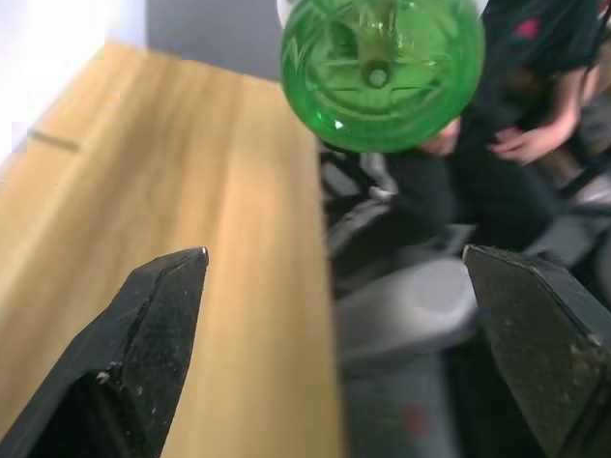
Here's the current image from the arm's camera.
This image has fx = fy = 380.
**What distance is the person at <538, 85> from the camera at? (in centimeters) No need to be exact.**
89 cm

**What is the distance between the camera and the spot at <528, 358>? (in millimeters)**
75 mm

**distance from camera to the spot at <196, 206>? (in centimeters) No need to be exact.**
37 cm

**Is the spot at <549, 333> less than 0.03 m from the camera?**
no

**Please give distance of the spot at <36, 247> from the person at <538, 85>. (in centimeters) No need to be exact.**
104 cm

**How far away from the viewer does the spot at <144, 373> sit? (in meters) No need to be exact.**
0.06 m

